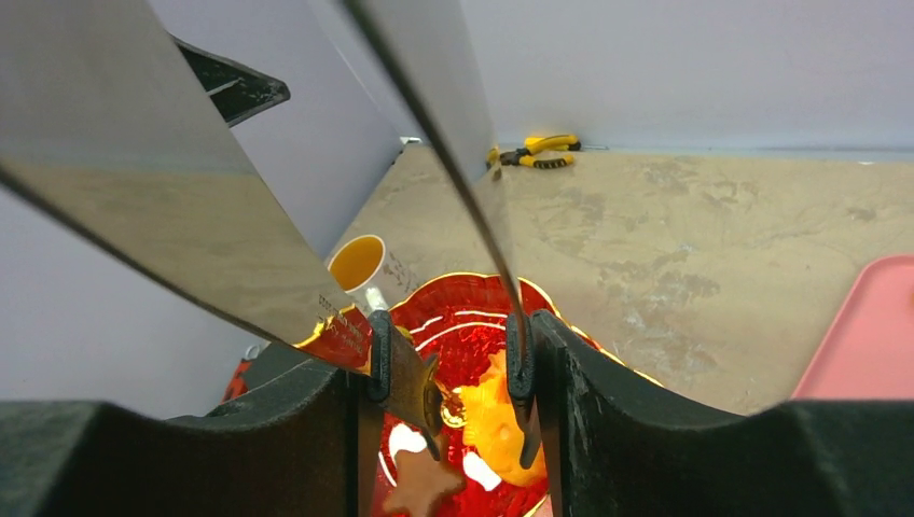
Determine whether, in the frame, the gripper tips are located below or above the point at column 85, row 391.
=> In the frame, the gripper tips are above the point at column 85, row 391.
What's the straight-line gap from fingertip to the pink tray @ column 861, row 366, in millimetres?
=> Close to 402 millimetres.
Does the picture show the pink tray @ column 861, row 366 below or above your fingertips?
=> In the picture, the pink tray @ column 861, row 366 is below the fingertips.
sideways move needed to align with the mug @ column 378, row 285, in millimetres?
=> My estimate is 100 millimetres to the left.
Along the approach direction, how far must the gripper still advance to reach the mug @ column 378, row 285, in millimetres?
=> 243 millimetres ahead.
